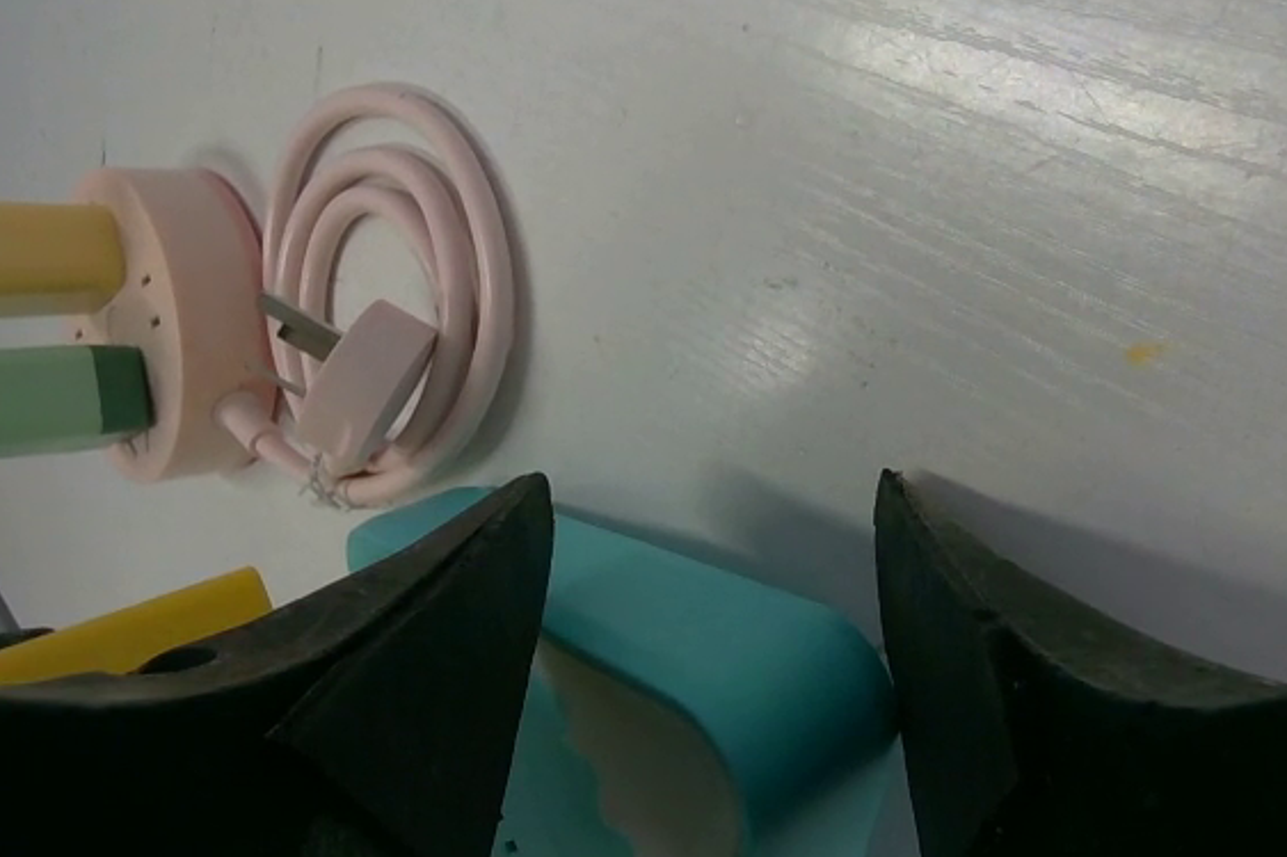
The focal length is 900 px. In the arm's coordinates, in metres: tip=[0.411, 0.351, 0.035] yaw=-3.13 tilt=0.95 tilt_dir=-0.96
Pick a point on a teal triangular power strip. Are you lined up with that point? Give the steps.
Teal triangular power strip: pixel (705, 698)
Spot straight below the gripper: (777, 475)
Offset right in the picture ≈ 0.022 m, after correcting for the viewing angle (in raw pixels, the point is left of the landing spot)
Offset up in the picture ≈ -0.018 m
Picture right, in the arm's axes = (cos(yaw), sin(yaw)) = (cos(-3.13), sin(-3.13)) = (-1.000, -0.012)
Picture up, in the arm's axes = (-sin(yaw), cos(yaw)) = (0.012, -1.000)
Move = offset right × picture right + offset up × picture up = 0.022 × (-1.000, -0.012) + (-0.018) × (0.012, -1.000) = (-0.022, 0.018) m
Target = tip + move = (0.411, 0.351) + (-0.022, 0.018) = (0.389, 0.369) m
Distance to move = √((-0.022)² + 0.018²) = 0.028 m
Lined up (within 0.02 m)? 0.028 ≥ 0.02, so no
